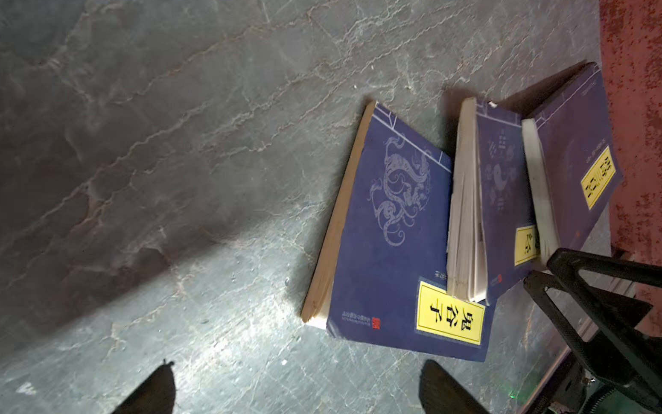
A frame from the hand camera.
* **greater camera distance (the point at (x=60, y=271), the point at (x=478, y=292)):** the point at (x=478, y=292)
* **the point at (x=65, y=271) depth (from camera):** 10.2 cm
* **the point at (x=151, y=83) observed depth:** 11.7 cm
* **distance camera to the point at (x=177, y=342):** 12.7 cm
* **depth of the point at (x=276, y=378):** 15.9 cm
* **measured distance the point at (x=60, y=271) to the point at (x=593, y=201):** 44.6 cm
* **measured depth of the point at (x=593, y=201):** 33.6 cm
